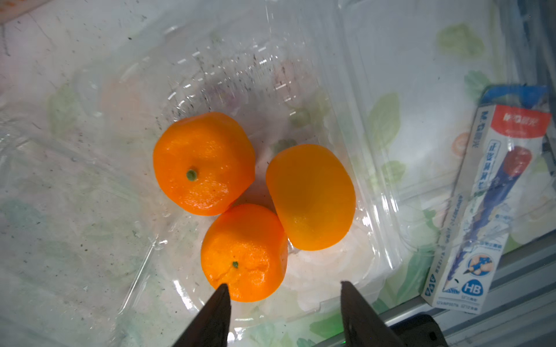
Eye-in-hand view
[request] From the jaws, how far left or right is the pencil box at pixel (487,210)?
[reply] 184 mm right.
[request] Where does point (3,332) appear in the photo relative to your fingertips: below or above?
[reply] Below.
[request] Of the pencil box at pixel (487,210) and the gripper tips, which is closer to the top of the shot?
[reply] The pencil box at pixel (487,210).
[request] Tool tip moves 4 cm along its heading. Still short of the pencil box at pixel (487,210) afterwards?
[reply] Yes.
